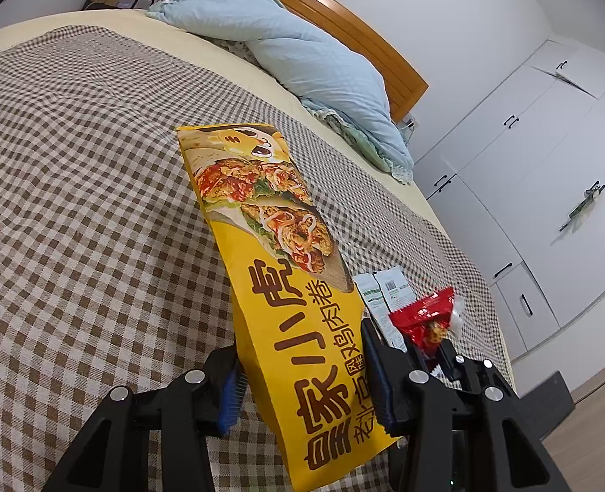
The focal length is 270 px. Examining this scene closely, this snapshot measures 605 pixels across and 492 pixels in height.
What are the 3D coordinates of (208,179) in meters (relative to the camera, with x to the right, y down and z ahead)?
(-0.044, -0.031, 0.116)

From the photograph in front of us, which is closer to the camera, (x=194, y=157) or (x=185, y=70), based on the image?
(x=194, y=157)

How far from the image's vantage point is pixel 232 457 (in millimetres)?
106

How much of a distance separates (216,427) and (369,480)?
0.552 ft

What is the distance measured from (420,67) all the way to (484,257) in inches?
55.07

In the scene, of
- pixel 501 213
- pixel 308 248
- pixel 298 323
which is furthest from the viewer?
pixel 501 213

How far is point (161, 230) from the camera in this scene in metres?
0.18

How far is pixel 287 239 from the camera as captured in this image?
4.47 inches

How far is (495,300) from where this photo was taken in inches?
43.60

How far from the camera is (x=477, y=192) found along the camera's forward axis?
4.737 ft

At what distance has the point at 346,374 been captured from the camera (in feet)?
0.30

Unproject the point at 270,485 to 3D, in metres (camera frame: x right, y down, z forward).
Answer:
(-0.019, 0.136, 0.106)

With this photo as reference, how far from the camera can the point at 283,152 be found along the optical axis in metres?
0.15

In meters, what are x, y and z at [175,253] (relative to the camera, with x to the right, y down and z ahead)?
(-0.092, 0.004, 0.178)

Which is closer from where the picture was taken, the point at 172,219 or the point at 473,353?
the point at 172,219

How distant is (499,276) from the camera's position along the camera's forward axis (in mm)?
1138

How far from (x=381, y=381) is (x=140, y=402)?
0.08 m

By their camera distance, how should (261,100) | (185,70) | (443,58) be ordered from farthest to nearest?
1. (443,58)
2. (261,100)
3. (185,70)

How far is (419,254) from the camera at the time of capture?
589 mm

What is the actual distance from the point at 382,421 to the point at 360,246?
1.117 feet

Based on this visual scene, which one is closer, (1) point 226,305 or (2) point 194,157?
(2) point 194,157

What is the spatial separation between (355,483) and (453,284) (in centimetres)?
63.1

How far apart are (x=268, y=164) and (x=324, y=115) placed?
82.0 centimetres
